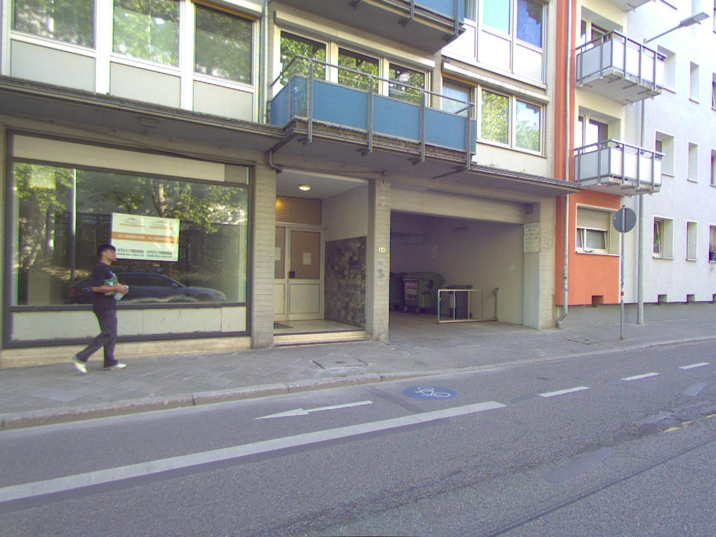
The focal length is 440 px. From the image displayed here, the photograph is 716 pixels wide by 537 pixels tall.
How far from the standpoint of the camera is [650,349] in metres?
9.22

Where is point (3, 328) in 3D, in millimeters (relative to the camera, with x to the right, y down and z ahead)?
(-5127, 842, 6554)

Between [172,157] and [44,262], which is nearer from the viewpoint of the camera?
[172,157]

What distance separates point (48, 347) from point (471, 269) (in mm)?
11426

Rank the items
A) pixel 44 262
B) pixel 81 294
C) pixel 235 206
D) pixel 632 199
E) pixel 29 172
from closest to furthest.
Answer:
pixel 81 294 < pixel 29 172 < pixel 235 206 < pixel 44 262 < pixel 632 199

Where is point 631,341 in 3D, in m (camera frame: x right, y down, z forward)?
(6.39, 1.65, 10.07)

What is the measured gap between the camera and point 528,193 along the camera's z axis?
11746 mm

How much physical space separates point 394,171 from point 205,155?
156 inches

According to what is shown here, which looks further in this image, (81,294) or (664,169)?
(664,169)

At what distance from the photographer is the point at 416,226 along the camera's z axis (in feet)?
53.5

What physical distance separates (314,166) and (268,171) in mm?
1018

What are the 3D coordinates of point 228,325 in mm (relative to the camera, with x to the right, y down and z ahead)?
(-2370, 996, 8116)

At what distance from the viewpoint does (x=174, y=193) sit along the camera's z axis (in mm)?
9285

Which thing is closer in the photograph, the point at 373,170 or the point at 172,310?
the point at 172,310

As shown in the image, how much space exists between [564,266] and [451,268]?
158 inches

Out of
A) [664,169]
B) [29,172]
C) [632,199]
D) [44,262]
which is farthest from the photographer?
[664,169]

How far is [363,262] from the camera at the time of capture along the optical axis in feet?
31.6

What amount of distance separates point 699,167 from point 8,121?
65.8 feet

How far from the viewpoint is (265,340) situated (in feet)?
27.3

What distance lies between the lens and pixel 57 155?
6891mm

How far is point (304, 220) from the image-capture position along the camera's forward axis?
1135 cm

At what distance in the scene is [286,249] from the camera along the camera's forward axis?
11.1m

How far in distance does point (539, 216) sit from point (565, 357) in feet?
15.9
